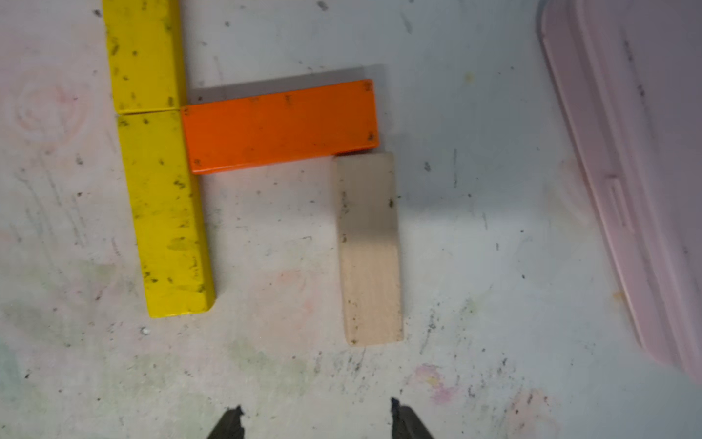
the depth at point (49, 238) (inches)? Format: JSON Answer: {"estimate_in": 5.9}
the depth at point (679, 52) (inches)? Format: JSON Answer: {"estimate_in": 6.4}
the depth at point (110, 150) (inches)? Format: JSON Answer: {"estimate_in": 6.0}
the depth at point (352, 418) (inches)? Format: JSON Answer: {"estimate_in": 7.2}
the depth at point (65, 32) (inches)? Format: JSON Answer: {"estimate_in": 5.7}
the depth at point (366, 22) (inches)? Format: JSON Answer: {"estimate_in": 6.6}
